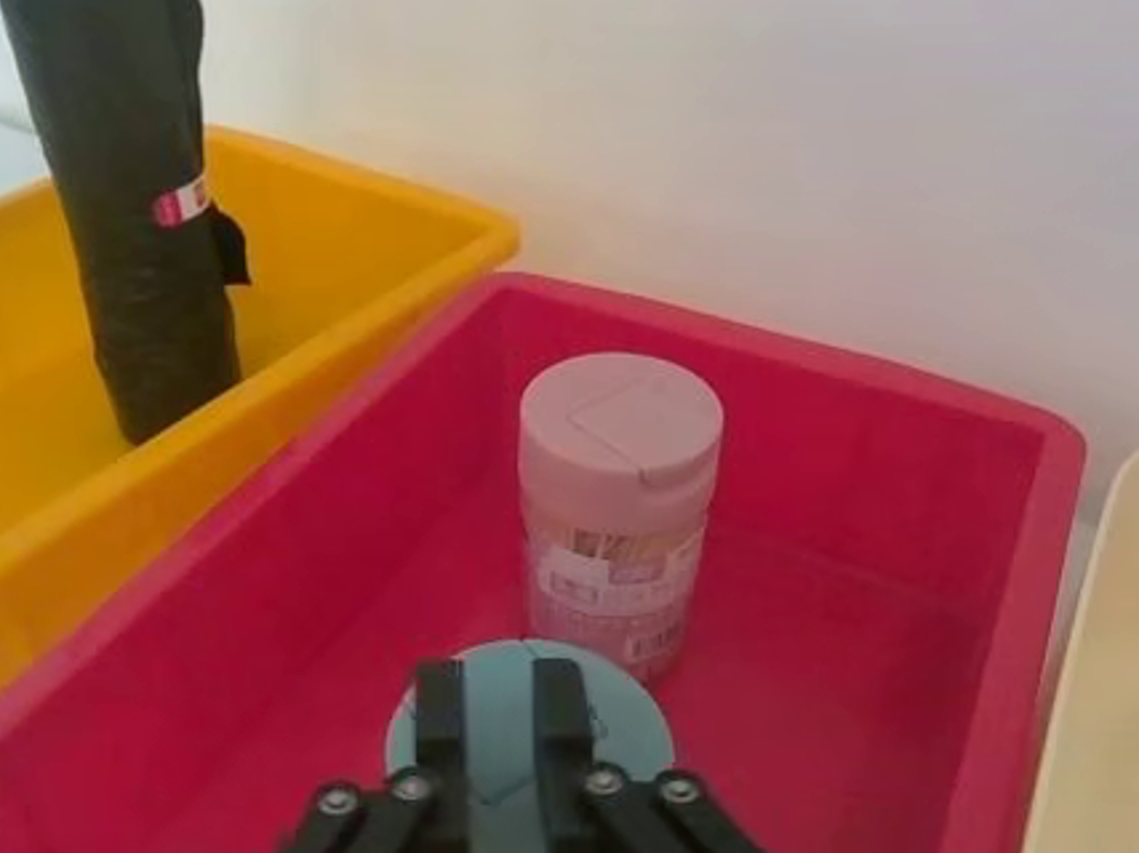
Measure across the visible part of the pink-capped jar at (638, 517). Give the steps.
Actual size ≈ 4.6 cm
Edge pixels: (520, 494), (703, 530)
Size in pixels = √((703 − 520)² + (530 − 494)²) = 187 px
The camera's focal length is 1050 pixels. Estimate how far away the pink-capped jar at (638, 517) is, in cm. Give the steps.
Depth = focal length × actual size / size in pixels = 1050 × 4.6 / 187 = 25.8 cm
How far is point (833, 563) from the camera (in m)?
0.32
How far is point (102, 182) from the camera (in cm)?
30.9
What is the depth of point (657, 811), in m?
0.14
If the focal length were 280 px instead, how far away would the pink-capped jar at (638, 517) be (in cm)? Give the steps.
Depth = focal length × actual size / size in pixels = 280 × 4.6 / 187 = 6.9 cm
